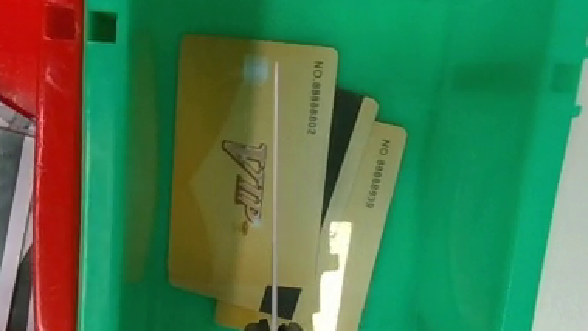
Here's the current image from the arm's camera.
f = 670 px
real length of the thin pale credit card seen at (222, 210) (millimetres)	94
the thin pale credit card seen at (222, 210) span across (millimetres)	54
